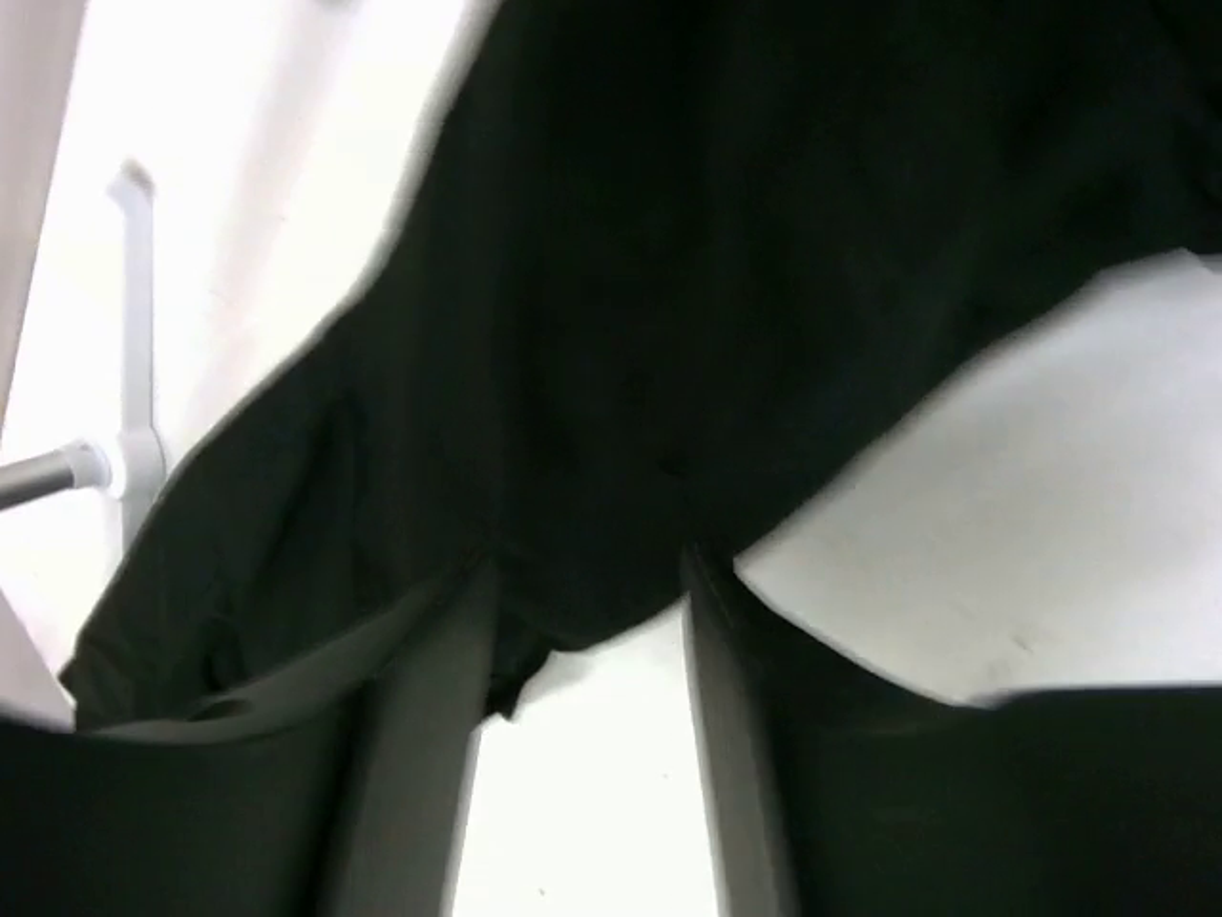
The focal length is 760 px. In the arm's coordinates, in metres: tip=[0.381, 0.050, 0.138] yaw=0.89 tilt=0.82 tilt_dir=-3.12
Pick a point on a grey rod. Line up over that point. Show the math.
Grey rod: pixel (31, 478)
Going straight down, the gripper lands at: (777, 456)
Gap right in the image ≈ -0.418 m
Gap up in the image ≈ -0.061 m
Image right, in the arm's axes = (cos(yaw), sin(yaw)) = (cos(0.89), sin(0.89)) = (0.629, 0.777)
Image up, in the arm's axes = (-sin(yaw), cos(yaw)) = (-0.777, 0.629)
Move = gap right * image right + gap up * image up = -0.418 * (0.629, 0.777) + (-0.061) * (-0.777, 0.629) = (-0.216, -0.363) m
New position = tip + move = (0.381, 0.050) + (-0.216, -0.363) = (0.165, -0.313) m
Distance to move = sqrt((-0.216)^2 + (-0.363)^2) = 0.422 m
Lined up before the move (within 0.02 m)? 0.422 >= 0.02, so no
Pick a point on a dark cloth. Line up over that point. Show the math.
Dark cloth: pixel (711, 234)
Going straight down, the gripper lands at: (777, 456)
Gap right in the image ≈ -0.019 m
Gap up in the image ≈ 0.062 m
Image right, in the arm's axes = (cos(yaw), sin(yaw)) = (cos(0.89), sin(0.89)) = (0.629, 0.777)
Image up, in the arm's axes = (-sin(yaw), cos(yaw)) = (-0.777, 0.629)
Move = gap right * image right + gap up * image up = -0.019 * (0.629, 0.777) + 0.062 * (-0.777, 0.629) = (-0.060, 0.024) m
New position = tip + move = (0.381, 0.050) + (-0.060, 0.024) = (0.321, 0.074) m
Distance to move = sqrt((-0.060)^2 + 0.024^2) = 0.065 m
Lined up before the move (within 0.02 m)? 0.065 >= 0.02, so no
